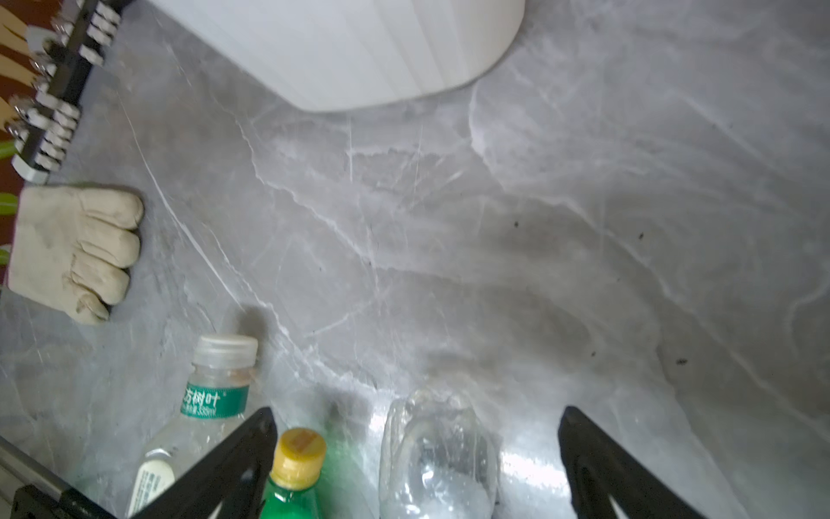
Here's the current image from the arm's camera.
- Q: fingertip offset to the bin at (x=359, y=45) in gripper frame (millimeters)? No need to be exact.
- Left: 30 millimeters; up: 113 millimeters; forward: 120 millimeters.
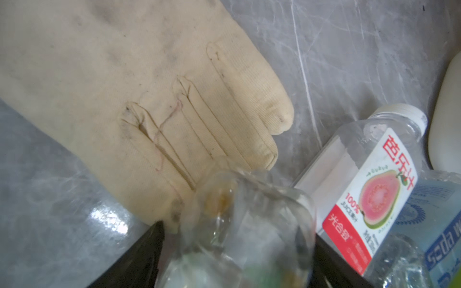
- Q: fingertip offset to the cream glove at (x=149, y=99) in gripper frame (millimeters)? No need to be exact.
- Left: 50 millimeters; up: 65 millimeters; forward: 39 millimeters.
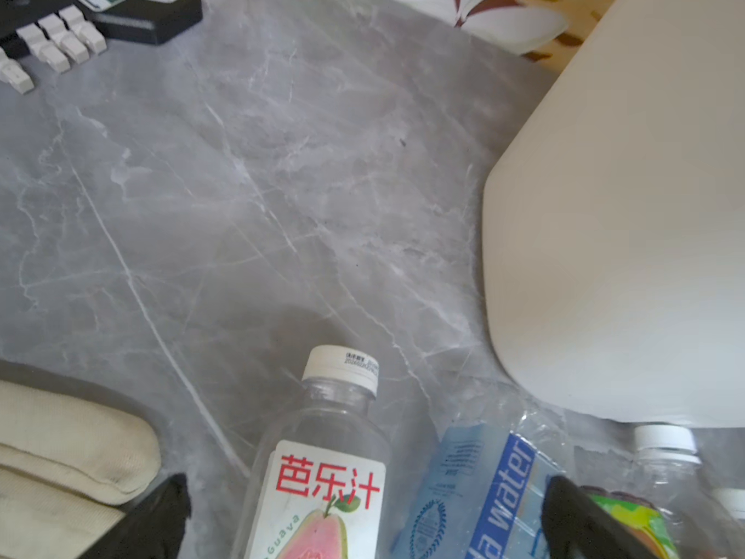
- Q: fingertip offset to the soda bottle at (x=483, y=524) in gripper frame (millimeters)? No need to be exact.
- Right: 53 millimeters; down: 70 millimeters; forward: 39 millimeters.
